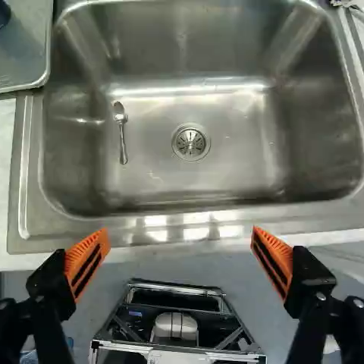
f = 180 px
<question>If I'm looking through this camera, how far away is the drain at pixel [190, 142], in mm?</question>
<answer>~530 millimetres</answer>
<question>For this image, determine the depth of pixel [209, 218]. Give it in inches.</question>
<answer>~11.1 inches</answer>
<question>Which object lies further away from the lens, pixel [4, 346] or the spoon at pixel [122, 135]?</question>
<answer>The spoon at pixel [122, 135]</answer>
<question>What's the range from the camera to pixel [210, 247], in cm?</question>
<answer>~27.6 centimetres</answer>
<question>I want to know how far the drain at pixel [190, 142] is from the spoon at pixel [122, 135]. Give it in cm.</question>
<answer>~19.3 centimetres</answer>
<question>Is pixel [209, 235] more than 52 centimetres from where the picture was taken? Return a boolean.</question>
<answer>False</answer>
